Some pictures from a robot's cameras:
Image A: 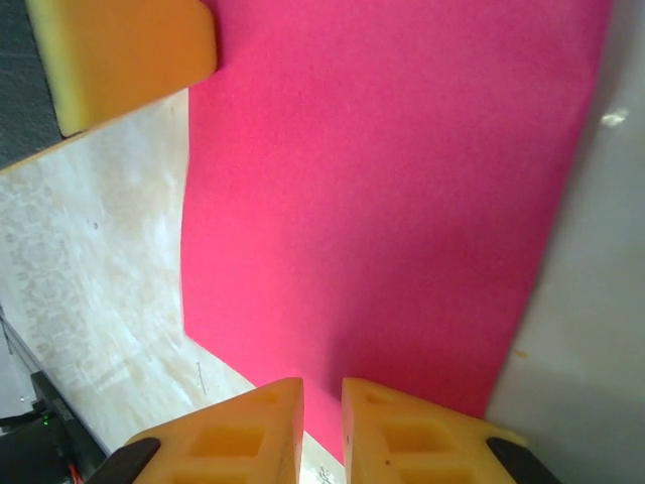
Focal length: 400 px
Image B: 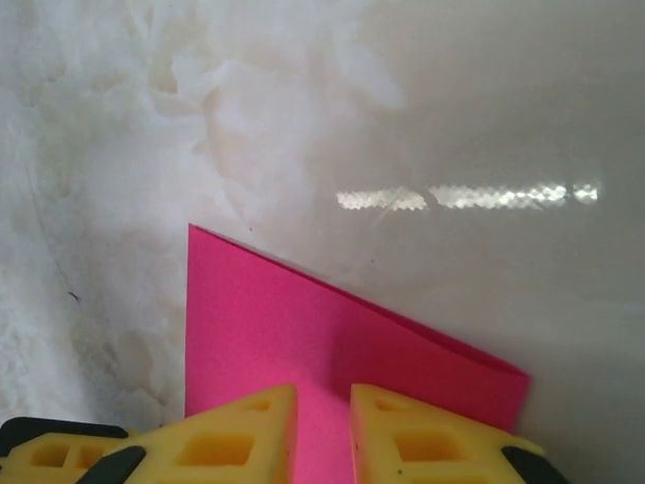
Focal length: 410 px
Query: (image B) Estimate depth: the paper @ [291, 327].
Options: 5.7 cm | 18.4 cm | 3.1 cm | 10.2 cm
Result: 10.2 cm
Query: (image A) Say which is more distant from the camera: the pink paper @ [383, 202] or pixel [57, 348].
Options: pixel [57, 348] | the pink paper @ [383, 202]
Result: pixel [57, 348]
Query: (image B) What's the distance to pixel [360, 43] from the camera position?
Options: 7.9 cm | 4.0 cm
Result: 7.9 cm
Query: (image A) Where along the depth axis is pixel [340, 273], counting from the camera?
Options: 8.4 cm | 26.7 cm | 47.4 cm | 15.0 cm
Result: 8.4 cm
